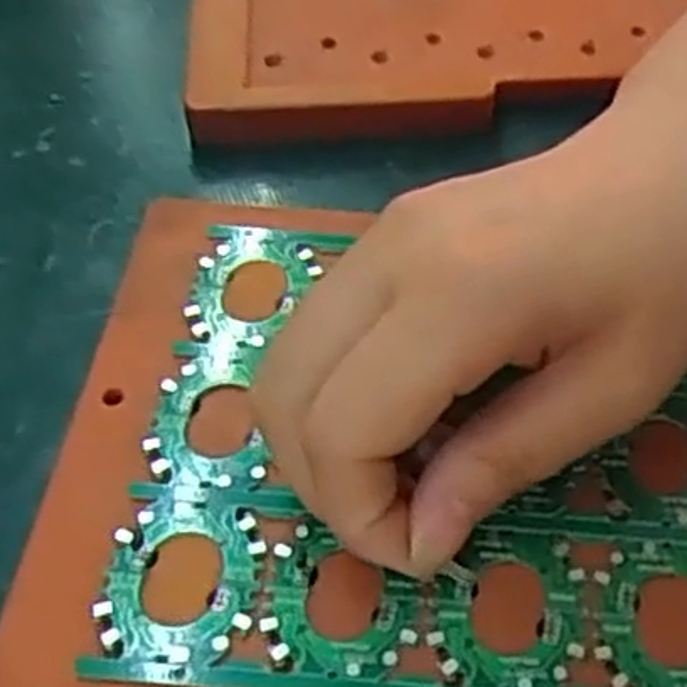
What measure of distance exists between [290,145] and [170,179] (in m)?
0.04

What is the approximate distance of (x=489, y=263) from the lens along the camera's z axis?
0.665ft

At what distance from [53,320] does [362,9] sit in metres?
0.15

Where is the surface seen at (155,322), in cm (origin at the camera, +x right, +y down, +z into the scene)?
(-4.6, -0.6, 27.9)

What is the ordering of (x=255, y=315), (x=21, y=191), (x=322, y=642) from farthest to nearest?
(x=21, y=191), (x=255, y=315), (x=322, y=642)

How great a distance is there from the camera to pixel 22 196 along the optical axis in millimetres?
328

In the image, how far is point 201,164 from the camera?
0.33 m

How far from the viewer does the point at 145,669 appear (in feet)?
0.74

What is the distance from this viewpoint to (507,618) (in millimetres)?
230

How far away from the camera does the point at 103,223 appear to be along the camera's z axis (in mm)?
320

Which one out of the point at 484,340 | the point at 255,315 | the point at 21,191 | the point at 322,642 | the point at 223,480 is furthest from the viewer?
the point at 21,191

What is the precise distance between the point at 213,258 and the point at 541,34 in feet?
0.46

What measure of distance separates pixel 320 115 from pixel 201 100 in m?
0.04

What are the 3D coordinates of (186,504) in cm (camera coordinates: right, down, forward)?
(-3.4, 3.5, 24.7)

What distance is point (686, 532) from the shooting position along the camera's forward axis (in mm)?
237

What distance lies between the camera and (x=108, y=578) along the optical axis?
23.8 cm

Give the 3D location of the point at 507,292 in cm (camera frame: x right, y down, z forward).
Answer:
(3.1, -1.0, 20.2)

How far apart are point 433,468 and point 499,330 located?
0.04 meters

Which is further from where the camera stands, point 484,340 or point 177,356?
point 177,356

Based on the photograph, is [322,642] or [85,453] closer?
[322,642]

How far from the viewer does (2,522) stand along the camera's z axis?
0.27 meters

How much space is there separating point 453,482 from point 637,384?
0.04 meters
